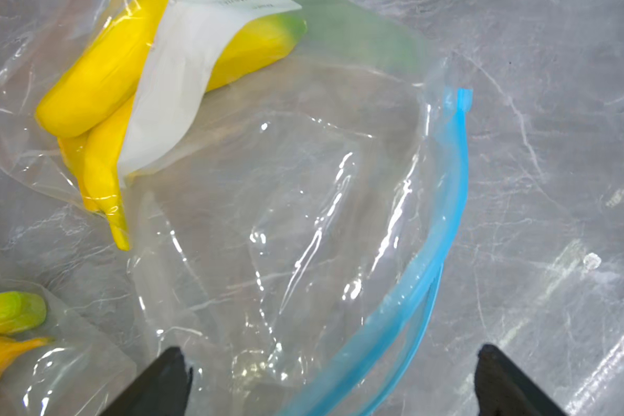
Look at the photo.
(1) sideways move needed to align with the zip-top bag seen at (275,238)?
[a] right 3.8 centimetres [b] left 3.8 centimetres
Solution: b
(2) The zip-top bag seen at (275,238) is how far from the camera?
[a] 22.9 centimetres [b] 11.4 centimetres
Solution: a
